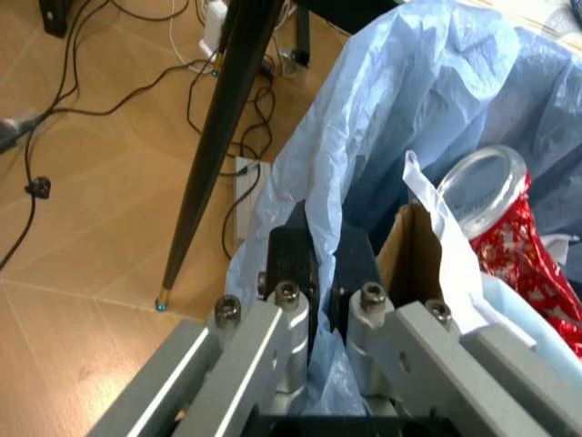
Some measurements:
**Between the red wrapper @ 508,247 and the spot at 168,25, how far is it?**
Around 137.9 centimeters.

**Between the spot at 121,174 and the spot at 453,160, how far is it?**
Around 95.3 centimeters.

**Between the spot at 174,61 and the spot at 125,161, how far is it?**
Around 41.1 centimeters.

